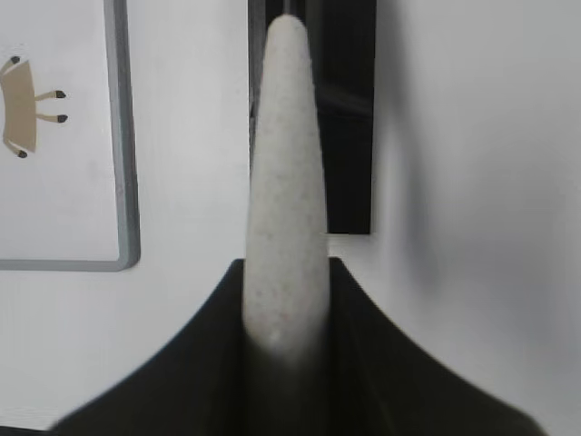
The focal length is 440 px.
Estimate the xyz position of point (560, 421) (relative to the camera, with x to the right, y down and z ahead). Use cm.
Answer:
(17.8, 14.6, 29.7)

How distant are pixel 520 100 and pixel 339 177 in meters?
0.119

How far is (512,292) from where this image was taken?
28.9cm

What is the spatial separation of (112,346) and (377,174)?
22.7cm

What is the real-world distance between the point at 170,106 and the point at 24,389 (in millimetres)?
244

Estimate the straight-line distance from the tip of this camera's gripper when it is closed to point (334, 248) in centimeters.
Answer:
18.1

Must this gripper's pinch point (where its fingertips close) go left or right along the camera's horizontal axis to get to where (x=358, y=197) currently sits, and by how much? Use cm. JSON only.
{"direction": "right", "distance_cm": 4.4}

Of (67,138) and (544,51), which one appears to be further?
(67,138)

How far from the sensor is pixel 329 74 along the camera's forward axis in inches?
10.96

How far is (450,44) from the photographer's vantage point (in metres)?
0.274

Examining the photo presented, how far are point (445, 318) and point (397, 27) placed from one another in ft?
0.621

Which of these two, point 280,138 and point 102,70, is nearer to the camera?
point 280,138

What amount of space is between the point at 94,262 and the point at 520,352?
0.968ft

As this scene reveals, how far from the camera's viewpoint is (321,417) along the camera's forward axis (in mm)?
85

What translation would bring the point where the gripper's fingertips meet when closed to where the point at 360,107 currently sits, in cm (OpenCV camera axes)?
(4.4, -8.4, 15.9)

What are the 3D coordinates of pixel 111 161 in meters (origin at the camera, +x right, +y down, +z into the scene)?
(-0.123, -0.027, 0.304)

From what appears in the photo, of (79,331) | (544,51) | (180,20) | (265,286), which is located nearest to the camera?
(265,286)

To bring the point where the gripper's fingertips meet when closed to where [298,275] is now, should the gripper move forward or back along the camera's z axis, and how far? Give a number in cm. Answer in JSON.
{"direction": "back", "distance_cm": 3.0}

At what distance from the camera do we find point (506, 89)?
0.898 ft

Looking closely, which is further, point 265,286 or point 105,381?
point 105,381

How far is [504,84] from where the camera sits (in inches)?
10.76

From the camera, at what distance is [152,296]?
31.9 cm

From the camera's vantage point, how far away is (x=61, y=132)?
305mm

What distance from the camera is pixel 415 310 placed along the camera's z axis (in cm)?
29.8

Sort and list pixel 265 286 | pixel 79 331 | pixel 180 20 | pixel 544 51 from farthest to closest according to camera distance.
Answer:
1. pixel 79 331
2. pixel 180 20
3. pixel 544 51
4. pixel 265 286

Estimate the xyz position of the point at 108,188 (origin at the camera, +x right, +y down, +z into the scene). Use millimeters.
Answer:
(-126, -9, 307)

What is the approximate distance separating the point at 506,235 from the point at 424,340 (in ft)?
0.285
